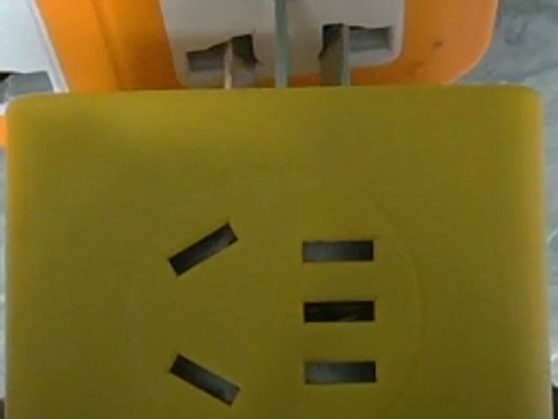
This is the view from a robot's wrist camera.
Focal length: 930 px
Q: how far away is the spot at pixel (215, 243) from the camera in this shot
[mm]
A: 98 mm
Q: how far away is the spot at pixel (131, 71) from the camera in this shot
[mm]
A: 120 mm
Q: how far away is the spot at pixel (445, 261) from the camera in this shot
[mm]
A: 96 mm
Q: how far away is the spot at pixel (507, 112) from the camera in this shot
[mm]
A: 98 mm
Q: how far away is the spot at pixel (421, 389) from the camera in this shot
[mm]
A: 95 mm
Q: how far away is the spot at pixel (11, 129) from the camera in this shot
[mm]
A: 99 mm
